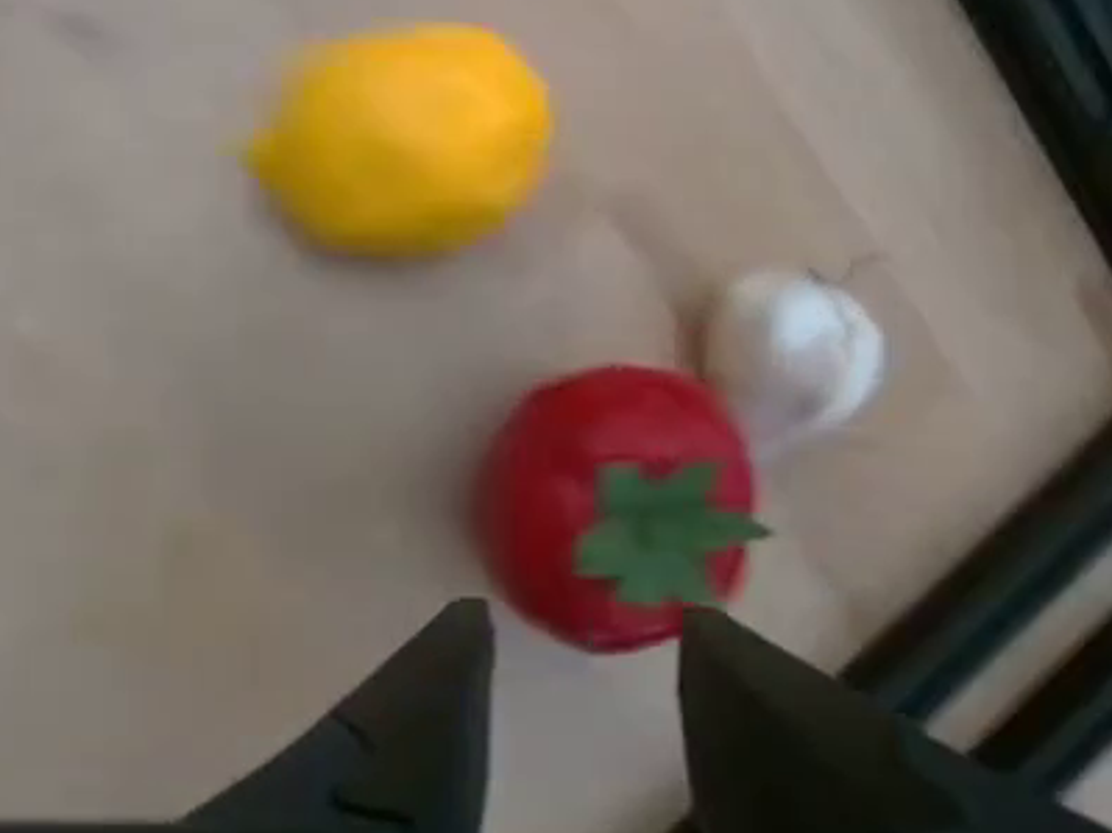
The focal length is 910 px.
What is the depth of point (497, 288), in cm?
23.7
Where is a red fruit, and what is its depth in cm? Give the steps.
Location: (611, 505)
Endpoints: (483, 552), (750, 463)
Span in pixels = sqrt((750 - 483)**2 + (552 - 463)**2) = 281 px
Real span ~ 6.2 cm
Distance = focal length * real span / span in pixels = 910 * 6.2 / 281 = 20.1 cm
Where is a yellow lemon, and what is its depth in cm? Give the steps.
Location: (402, 146)
Endpoints: (257, 140), (547, 140)
Span in pixels = 547 - 257 = 290 px
Real span ~ 6.2 cm
Distance = focal length * real span / span in pixels = 910 * 6.2 / 290 = 19.5 cm
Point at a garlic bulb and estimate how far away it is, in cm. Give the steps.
Location: (792, 338)
Endpoints: (744, 280), (840, 424)
Span in pixels = sqrt((840 - 744)**2 + (424 - 280)**2) = 173 px
Real span ~ 4.3 cm
Distance = focal length * real span / span in pixels = 910 * 4.3 / 173 = 22.6 cm
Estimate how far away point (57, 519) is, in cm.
21.9
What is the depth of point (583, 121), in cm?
23.7
